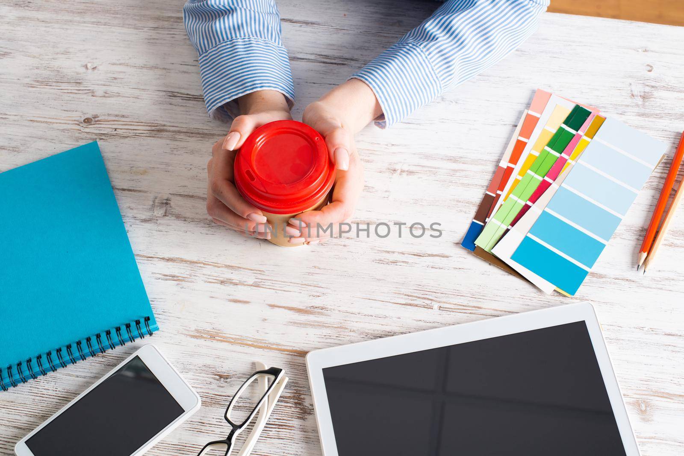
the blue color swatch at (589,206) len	16.5 centimetres
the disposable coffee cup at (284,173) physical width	9.1 centimetres
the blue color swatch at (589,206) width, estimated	6.5 centimetres
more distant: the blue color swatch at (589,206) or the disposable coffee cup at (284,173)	the blue color swatch
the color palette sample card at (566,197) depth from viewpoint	51.6 centimetres
